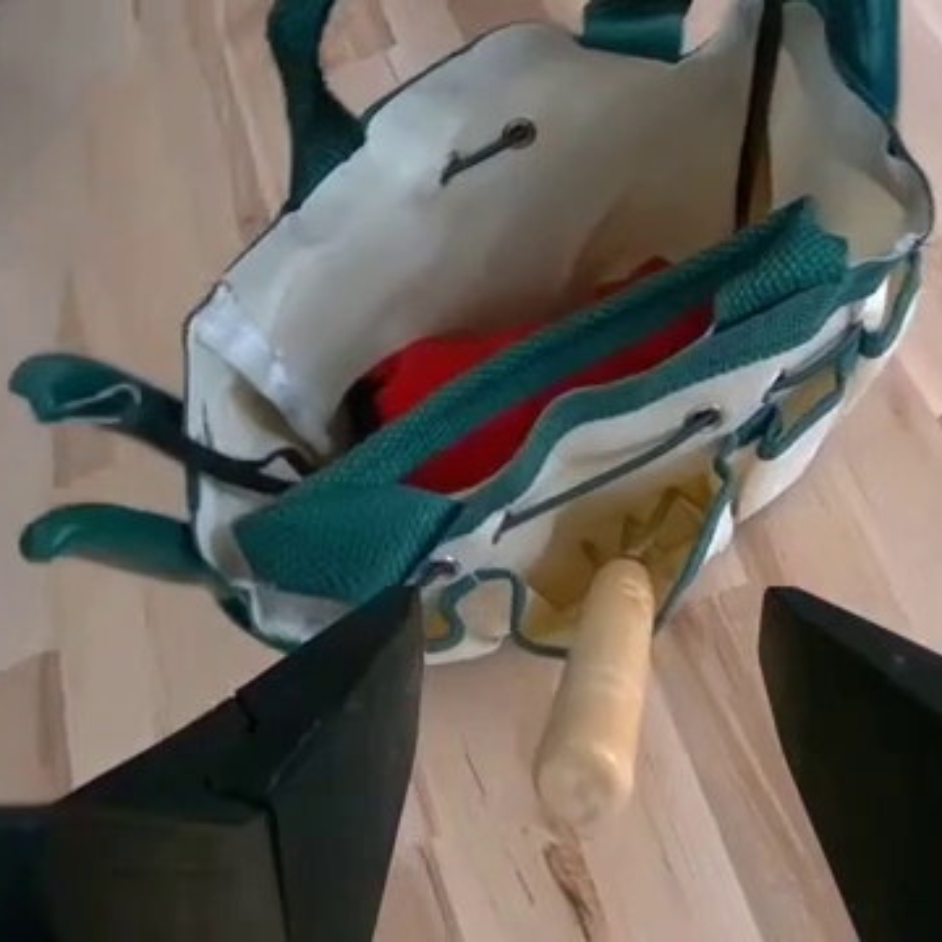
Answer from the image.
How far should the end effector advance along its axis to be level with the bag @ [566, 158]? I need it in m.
0.100 m
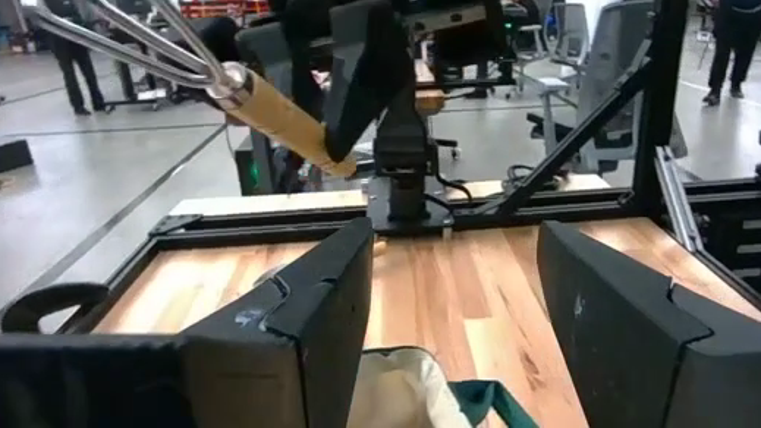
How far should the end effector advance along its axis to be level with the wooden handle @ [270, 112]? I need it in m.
0.083 m
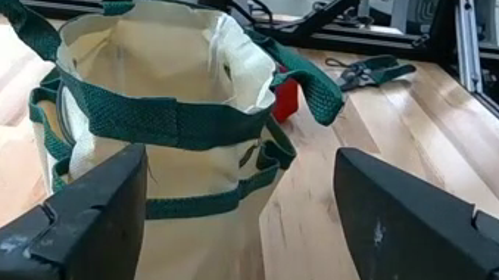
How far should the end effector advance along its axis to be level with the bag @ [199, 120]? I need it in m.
0.069 m
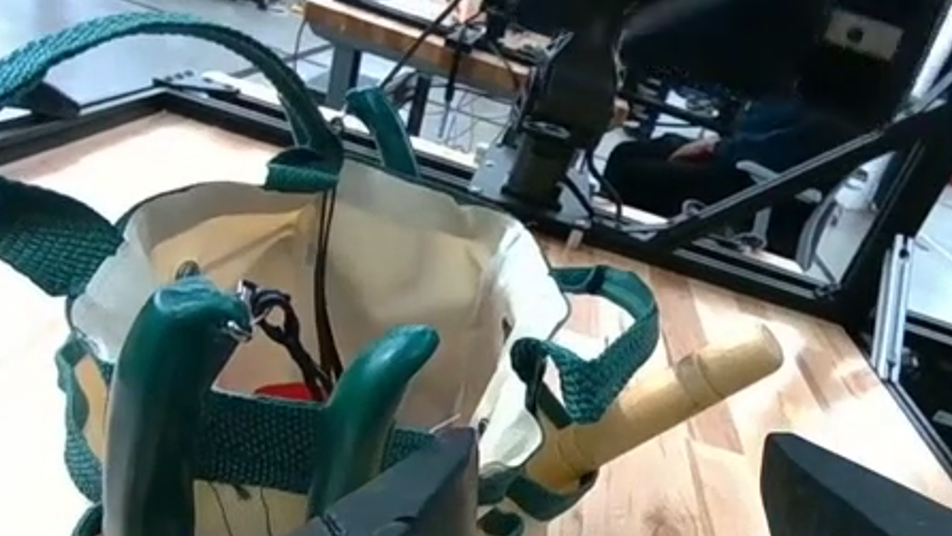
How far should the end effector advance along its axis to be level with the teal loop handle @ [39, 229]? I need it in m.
0.052 m
